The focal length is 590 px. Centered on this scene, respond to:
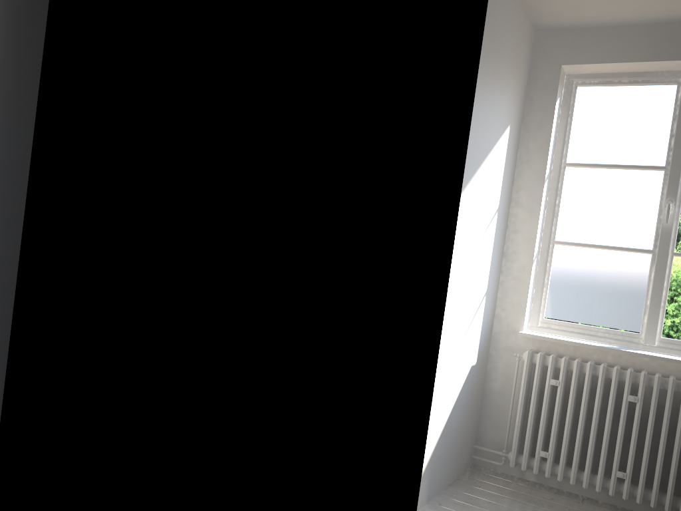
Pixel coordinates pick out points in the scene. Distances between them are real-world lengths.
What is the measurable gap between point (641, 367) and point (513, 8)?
198 centimetres

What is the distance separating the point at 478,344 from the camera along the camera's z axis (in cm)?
326

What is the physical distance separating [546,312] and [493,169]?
1.00 metres

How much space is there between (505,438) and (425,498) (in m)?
0.86

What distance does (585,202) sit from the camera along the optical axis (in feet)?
11.3

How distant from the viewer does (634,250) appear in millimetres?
3299

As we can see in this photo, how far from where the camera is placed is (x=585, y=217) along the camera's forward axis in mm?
3447

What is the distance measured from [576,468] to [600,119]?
197 centimetres

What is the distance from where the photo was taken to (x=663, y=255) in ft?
10.6

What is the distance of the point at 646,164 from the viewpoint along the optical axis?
3303 mm

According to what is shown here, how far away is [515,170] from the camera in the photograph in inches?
136

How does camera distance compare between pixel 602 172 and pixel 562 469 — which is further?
pixel 602 172

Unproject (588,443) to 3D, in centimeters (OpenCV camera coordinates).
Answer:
(136, 90, 322)

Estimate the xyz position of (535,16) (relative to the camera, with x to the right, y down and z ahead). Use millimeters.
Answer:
(1072, -1444, 3246)

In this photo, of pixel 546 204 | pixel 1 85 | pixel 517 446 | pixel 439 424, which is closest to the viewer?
pixel 1 85

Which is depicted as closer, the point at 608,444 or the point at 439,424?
the point at 439,424

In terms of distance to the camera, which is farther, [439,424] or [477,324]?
[477,324]

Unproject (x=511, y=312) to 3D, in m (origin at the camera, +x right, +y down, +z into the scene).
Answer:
(1.00, 0.20, 3.45)

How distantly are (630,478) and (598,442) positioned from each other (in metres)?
0.25

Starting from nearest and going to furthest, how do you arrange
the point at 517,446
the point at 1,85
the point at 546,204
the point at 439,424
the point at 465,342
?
the point at 1,85, the point at 439,424, the point at 465,342, the point at 517,446, the point at 546,204

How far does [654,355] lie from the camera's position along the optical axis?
9.87 ft

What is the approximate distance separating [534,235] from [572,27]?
3.88 ft

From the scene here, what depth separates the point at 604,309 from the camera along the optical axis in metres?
3.38
